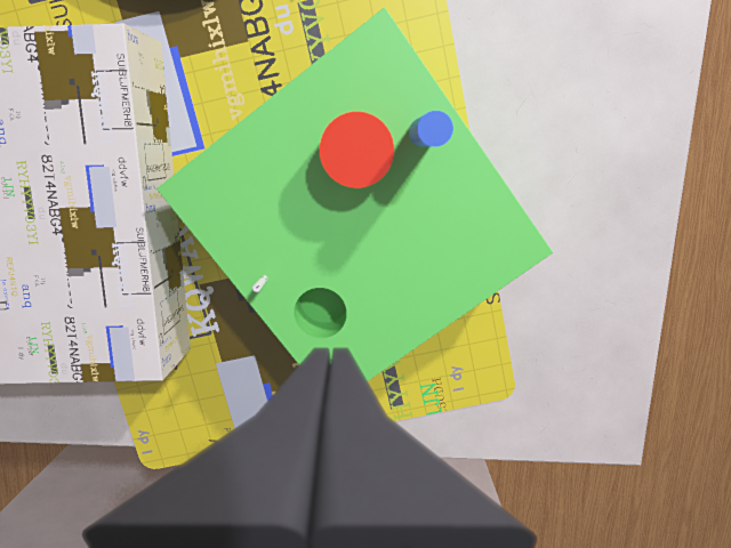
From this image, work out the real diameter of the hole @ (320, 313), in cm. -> 3.1 cm
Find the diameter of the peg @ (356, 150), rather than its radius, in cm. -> 3.8 cm
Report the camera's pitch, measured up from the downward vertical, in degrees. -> 12°
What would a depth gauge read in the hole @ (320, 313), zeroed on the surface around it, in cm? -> 3.2 cm
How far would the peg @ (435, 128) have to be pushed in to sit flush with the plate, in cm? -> 6.3 cm
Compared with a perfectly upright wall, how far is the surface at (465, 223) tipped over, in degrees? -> 90°
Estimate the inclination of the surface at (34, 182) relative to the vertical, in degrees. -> 90°
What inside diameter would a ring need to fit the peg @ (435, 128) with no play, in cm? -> 1.6 cm
